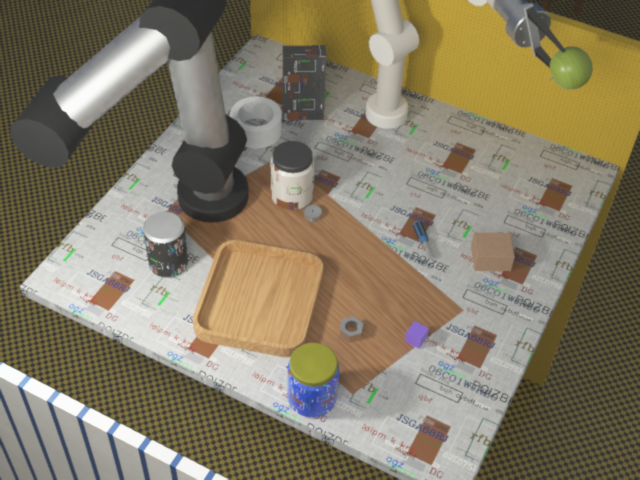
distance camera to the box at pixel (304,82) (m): 2.0
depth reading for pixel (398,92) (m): 2.1
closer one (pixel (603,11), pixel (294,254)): pixel (294,254)
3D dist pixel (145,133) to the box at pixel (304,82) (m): 1.4
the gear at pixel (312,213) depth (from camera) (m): 1.9
